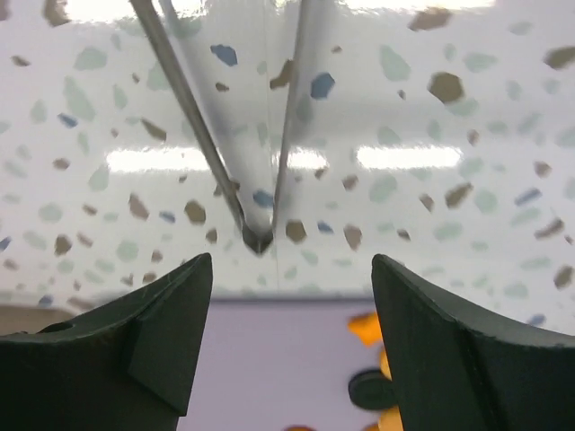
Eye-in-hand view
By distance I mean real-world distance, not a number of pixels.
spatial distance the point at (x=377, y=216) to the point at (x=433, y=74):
0.094 m.
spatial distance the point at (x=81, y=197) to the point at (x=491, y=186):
0.278 m.
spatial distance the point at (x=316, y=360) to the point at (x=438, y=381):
0.243 m.
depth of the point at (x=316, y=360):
0.309 m.
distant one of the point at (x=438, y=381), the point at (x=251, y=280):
The point at (x=251, y=280).
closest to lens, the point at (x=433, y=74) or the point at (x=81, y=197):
The point at (x=433, y=74).
